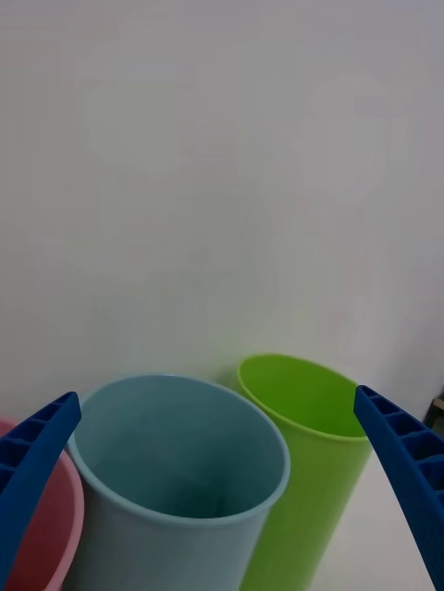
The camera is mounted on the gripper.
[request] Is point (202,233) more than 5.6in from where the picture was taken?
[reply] yes
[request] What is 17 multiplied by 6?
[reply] 102
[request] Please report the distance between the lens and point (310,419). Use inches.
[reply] about 18.4in
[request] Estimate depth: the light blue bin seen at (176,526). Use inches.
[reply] about 7.9in
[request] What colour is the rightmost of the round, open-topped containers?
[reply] Lime green
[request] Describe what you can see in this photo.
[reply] Three round, open-topped containers stand in a row: a pink one partly cut off on the left, a light blue one beside it and a lime green one to its right. Behind them is a plain pale wall, and dark blue gripper fingers show at both sides of the view.
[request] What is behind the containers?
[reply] A plain, pale wall is behind them.
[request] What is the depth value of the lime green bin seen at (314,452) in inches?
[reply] about 12.7in
